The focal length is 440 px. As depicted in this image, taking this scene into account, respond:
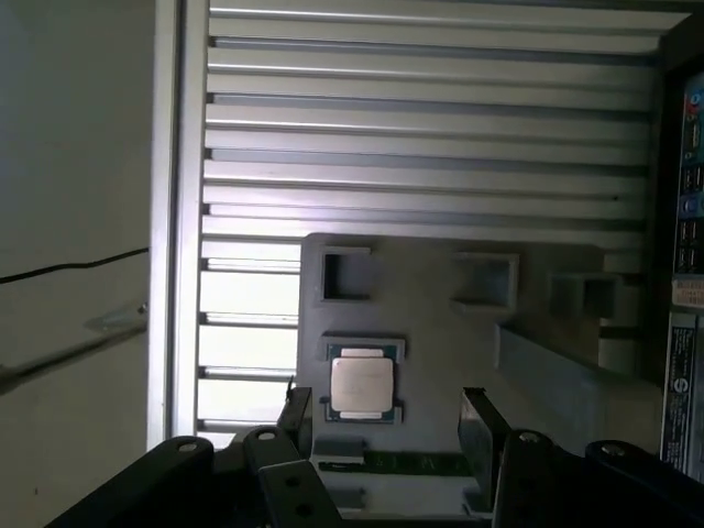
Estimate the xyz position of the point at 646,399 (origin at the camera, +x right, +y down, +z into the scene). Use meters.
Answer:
(0.118, 0.053, 0.173)

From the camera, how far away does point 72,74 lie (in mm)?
1116

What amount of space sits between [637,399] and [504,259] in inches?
4.58

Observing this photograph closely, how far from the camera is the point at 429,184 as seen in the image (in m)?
0.314

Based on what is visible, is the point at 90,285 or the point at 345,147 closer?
the point at 345,147

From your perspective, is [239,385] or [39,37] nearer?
[239,385]

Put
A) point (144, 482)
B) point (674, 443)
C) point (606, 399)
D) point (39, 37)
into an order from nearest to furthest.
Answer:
point (144, 482) < point (606, 399) < point (674, 443) < point (39, 37)

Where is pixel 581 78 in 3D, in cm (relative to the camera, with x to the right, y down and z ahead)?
(16.5, -13.8, 31.1)

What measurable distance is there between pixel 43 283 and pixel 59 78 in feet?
1.755

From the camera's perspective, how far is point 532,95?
0.311m

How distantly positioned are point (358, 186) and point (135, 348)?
1.036m

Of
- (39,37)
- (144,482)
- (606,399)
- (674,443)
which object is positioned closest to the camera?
(144,482)

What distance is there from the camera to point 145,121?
112.5cm

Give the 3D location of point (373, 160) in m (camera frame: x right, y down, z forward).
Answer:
(0.015, -0.079, 0.313)

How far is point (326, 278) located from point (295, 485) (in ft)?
0.636

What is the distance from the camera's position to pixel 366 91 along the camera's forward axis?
31.1 centimetres

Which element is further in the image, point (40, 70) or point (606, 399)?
point (40, 70)

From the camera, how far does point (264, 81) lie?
0.310 m

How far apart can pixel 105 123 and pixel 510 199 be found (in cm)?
115.9

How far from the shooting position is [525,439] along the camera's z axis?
10.6 cm

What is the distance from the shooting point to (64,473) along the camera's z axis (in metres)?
1.150

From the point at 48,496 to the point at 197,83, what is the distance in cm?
133.0

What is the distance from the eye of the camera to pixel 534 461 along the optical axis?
95 millimetres
